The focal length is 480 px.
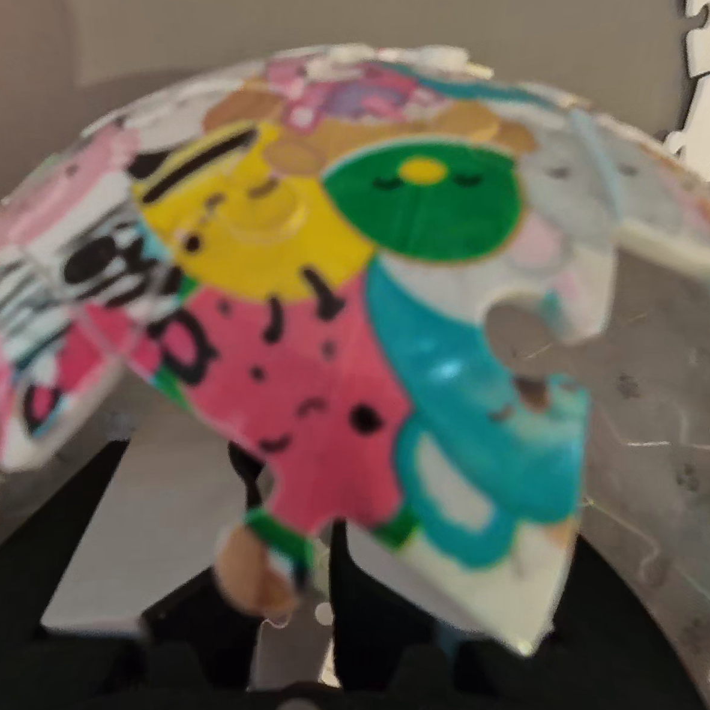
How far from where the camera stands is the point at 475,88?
0.139 ft

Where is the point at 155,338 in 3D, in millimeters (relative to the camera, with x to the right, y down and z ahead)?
(-15, -1, 35)

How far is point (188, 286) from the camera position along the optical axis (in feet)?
0.118

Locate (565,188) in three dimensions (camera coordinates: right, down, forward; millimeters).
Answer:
(17, -13, 43)

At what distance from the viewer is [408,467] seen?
33mm

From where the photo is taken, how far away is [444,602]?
0.064 meters

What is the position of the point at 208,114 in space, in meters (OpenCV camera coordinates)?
(-0.014, -0.022, 0.046)

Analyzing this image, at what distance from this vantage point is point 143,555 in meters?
0.066

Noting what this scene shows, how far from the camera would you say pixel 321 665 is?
20.2 cm

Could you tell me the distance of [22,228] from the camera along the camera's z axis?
0.041 metres

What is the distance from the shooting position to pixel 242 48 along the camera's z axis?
0.391 feet

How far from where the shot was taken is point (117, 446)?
8.5 cm
